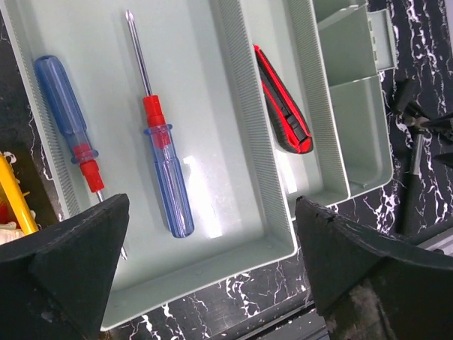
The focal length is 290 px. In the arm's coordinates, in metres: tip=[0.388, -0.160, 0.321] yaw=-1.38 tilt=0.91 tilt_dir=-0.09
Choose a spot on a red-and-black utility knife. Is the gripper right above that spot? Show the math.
Red-and-black utility knife: pixel (293, 135)
Where the gripper would land: (172, 184)
Offset right in the image ≈ 0.156 m
Offset up in the image ≈ 0.051 m
Image right, in the arm's axes = (cos(yaw), sin(yaw)) = (cos(-1.38), sin(-1.38)) = (0.190, -0.982)
Image up, in the arm's axes = (-sin(yaw), cos(yaw)) = (0.982, 0.190)
Move = offset right × image right + offset up × image up = 0.156 × (0.190, -0.982) + 0.051 × (0.982, 0.190) = (0.080, -0.144) m
New position = tip + move = (0.388, -0.160) + (0.080, -0.144) = (0.468, -0.304) m
Length of the move = √(0.080² + (-0.144)²) = 0.165 m
Lined up (within 0.02 m)? 0.165 ≥ 0.02, so no
